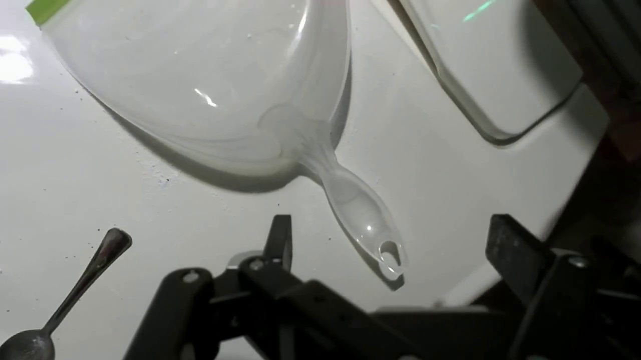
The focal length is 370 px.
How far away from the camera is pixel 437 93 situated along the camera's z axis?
0.278 m

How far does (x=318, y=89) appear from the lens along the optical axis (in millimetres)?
232

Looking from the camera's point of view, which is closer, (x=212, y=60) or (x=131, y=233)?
(x=212, y=60)

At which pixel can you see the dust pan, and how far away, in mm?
(210, 90), 219 mm

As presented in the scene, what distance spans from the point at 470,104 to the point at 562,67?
0.280 ft

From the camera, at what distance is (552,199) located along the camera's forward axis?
29.9cm

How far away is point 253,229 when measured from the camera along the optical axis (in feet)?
0.996

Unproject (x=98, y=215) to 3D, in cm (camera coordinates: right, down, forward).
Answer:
(-18.2, 2.7, 29.9)

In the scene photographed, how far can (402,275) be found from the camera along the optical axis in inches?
12.33

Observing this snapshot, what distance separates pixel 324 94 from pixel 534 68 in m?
0.176

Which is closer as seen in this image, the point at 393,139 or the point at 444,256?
the point at 393,139

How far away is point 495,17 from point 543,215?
16.1 cm

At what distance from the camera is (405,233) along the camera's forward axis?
305 mm

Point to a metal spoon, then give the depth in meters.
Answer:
(88, 278), 0.310 meters

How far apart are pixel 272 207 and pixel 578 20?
0.336 metres

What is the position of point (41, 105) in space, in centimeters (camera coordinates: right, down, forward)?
(-21.2, -5.8, 27.8)

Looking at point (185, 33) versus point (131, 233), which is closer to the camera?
point (185, 33)

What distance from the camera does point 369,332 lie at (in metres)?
0.078

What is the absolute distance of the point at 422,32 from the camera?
27.9 centimetres
